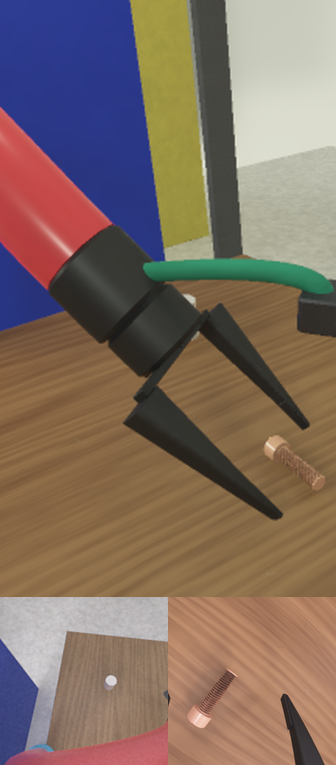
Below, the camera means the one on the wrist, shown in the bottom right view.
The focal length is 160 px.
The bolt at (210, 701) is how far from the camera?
I'd estimate 4.7 inches.
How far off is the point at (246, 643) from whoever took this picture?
5.3 inches.
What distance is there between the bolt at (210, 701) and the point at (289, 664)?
~3.1 inches
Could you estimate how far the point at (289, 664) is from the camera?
Estimated at 5.6 inches.
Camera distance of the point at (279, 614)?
Looks like 5.5 inches.
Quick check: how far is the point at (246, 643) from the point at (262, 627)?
It comes to 0.9 inches.
